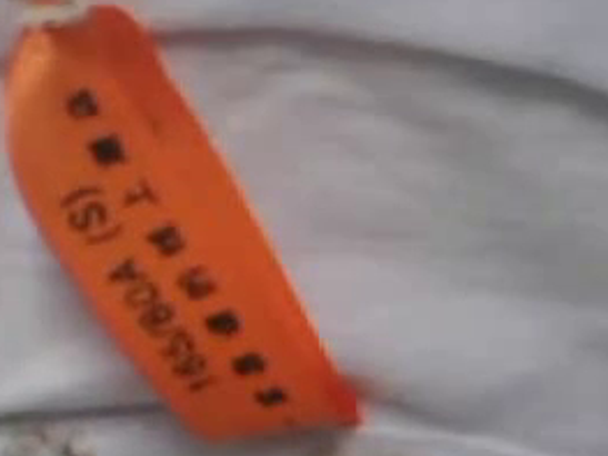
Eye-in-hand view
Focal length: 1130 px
### To centre the orange neck tag at (135, 202) in a zoomed-in view, which direction should the view window pan, right or left?
left

### Suppose the image is mirrored so that its left and right trade places. Is the orange neck tag at (135, 202) then on the right or left side?
right

